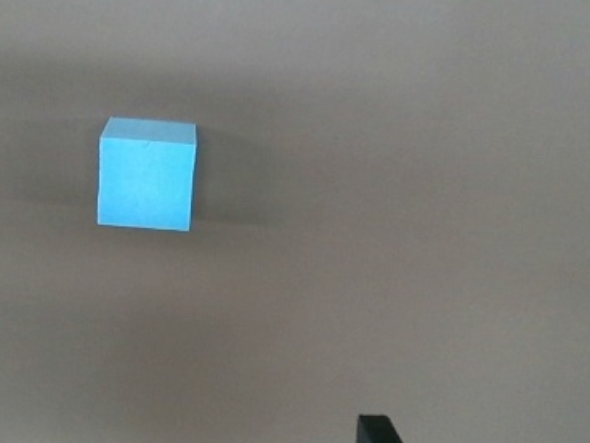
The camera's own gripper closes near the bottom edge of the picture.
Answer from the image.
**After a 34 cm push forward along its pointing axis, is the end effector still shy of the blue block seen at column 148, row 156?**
no

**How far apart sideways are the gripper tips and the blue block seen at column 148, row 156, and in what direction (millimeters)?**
33 mm to the left

